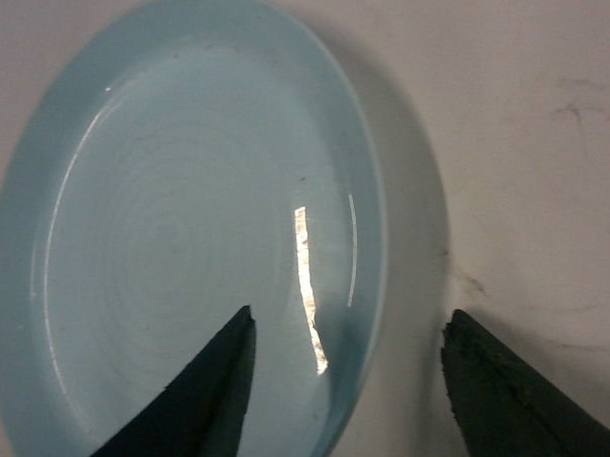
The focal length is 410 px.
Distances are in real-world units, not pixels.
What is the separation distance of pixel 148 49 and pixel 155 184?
5.0cm

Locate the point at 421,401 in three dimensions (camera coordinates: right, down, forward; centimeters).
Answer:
(3.0, 4.4, 10.1)

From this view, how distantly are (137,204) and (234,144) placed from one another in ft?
0.172

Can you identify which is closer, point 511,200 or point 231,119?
point 511,200

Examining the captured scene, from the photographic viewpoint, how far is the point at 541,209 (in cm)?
9.5

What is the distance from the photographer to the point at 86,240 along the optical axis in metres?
0.176

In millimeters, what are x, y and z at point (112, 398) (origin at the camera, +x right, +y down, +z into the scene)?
(-74, 66, 156)

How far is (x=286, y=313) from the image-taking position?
12.0 cm

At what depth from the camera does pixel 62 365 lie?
171 mm

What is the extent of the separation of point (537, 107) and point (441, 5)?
0.128 ft

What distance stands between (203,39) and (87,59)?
0.187ft

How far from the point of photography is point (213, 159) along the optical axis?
145mm

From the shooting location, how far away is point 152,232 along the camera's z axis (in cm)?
15.7

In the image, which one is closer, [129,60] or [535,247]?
[535,247]

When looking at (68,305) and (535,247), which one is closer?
(535,247)

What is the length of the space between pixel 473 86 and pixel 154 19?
11.2 cm

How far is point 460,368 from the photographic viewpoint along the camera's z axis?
87 millimetres

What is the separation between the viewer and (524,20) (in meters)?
0.100

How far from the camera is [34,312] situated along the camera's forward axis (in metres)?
0.180

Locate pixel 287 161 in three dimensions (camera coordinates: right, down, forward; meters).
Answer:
(-0.005, -0.021, 0.126)
